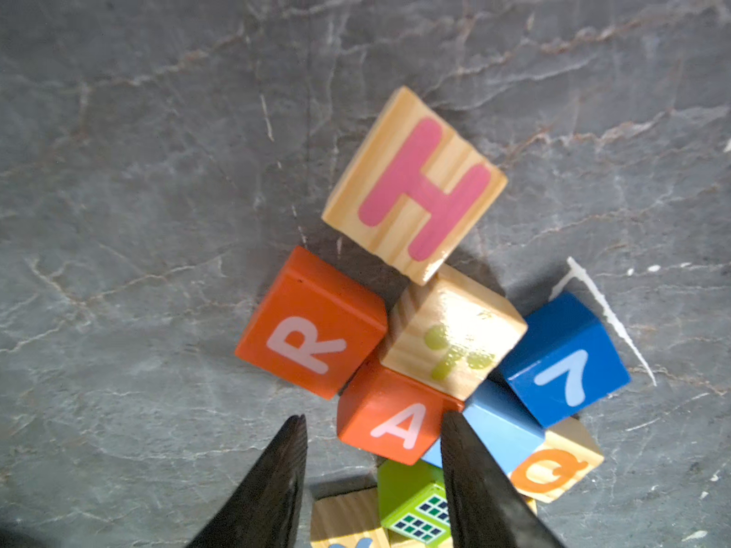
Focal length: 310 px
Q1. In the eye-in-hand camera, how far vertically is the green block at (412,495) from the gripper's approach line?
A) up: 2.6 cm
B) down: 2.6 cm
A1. B) down: 2.6 cm

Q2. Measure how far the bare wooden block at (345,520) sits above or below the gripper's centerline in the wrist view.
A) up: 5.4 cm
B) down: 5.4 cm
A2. B) down: 5.4 cm

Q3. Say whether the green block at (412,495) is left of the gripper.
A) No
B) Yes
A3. A) No

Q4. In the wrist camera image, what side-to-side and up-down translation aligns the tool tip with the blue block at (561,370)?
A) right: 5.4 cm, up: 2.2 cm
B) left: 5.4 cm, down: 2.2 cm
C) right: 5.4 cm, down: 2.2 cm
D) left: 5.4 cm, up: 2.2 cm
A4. A) right: 5.4 cm, up: 2.2 cm

